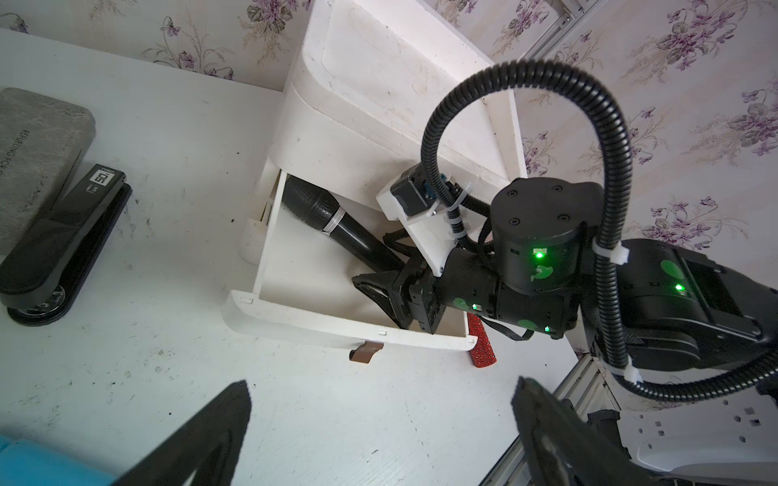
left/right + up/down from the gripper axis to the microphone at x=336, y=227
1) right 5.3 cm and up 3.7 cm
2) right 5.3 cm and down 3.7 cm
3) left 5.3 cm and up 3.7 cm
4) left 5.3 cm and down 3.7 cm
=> 4)
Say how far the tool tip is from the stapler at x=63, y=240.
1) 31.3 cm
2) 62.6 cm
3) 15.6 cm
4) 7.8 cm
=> 1)
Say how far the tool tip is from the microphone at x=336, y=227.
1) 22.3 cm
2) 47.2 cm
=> 1)
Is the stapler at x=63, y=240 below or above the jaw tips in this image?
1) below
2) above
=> 2)
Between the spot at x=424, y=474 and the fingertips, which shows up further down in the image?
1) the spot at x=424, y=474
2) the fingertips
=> 1)
